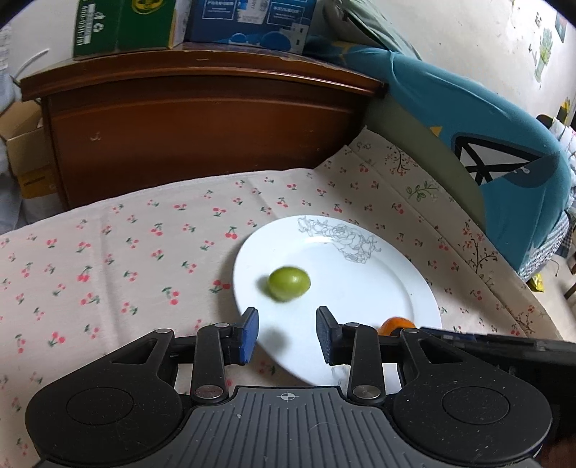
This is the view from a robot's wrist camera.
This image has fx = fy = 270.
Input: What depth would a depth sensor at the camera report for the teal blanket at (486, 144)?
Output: 228 millimeters
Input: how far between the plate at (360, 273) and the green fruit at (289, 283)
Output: 94 millimeters
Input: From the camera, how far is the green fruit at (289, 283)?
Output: 210 millimeters
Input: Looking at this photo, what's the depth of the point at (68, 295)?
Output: 171 millimeters
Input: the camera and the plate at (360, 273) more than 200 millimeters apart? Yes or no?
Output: yes
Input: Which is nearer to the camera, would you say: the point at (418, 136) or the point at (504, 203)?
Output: the point at (504, 203)
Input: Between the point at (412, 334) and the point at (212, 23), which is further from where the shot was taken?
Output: the point at (212, 23)
